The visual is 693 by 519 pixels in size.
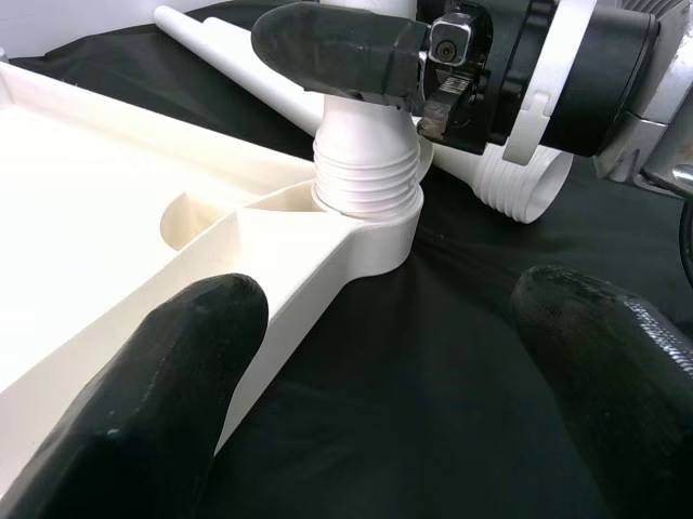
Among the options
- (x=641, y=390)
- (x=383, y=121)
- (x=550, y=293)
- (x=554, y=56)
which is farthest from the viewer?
(x=383, y=121)

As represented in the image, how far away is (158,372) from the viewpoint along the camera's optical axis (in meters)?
0.063

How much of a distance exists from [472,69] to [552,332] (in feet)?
0.270

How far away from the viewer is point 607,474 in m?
0.069

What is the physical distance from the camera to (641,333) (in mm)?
67

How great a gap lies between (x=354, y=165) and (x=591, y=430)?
0.459ft

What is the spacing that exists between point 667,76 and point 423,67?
0.063m

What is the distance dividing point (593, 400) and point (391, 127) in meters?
0.134

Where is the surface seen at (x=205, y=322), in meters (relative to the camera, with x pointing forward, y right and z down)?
(0.076, -0.025, 0.011)

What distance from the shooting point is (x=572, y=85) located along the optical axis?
12.4 cm

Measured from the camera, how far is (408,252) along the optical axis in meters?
0.230

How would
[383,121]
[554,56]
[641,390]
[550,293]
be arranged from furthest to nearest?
1. [383,121]
2. [554,56]
3. [550,293]
4. [641,390]

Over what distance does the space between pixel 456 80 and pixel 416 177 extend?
0.077m

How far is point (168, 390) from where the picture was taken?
62mm

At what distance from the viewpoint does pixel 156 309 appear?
3.09 inches

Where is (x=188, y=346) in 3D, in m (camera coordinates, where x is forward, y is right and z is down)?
(0.070, -0.025, 0.014)

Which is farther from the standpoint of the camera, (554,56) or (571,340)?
(554,56)

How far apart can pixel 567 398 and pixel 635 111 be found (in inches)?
3.46

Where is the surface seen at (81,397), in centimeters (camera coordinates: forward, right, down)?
(6.1, -3.7, 1.9)

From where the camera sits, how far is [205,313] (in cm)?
7.7

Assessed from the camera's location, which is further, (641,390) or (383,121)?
(383,121)

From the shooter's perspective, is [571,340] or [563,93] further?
[563,93]

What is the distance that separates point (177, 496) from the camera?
2.51 inches
